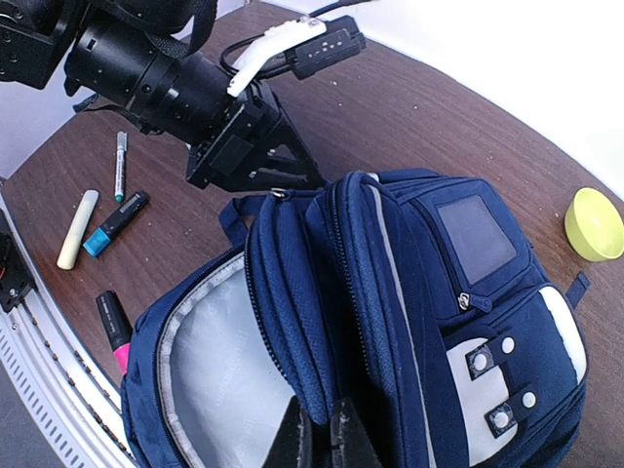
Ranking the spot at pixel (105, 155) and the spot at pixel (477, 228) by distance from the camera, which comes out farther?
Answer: the spot at pixel (105, 155)
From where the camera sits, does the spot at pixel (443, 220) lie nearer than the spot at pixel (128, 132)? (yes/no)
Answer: yes
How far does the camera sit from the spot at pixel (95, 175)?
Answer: 41.7 cm
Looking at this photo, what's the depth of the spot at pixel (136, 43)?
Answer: 14.9 cm
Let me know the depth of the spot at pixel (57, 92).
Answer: 43.6 cm
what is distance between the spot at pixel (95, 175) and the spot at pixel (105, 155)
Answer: 3.9 cm
